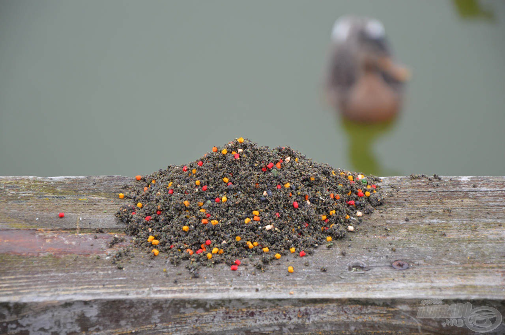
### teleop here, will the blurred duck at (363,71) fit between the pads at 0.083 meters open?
No.

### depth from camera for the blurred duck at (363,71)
44.1 inches.

